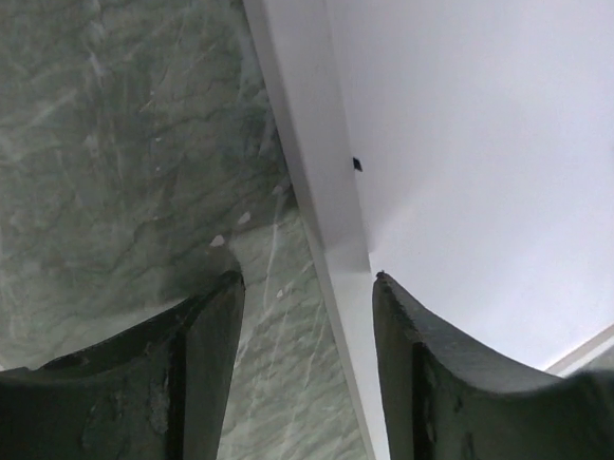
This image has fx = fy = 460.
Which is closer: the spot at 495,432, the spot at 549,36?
spot at 495,432
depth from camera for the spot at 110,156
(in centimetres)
11.4
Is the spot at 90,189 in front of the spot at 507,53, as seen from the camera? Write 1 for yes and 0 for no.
1
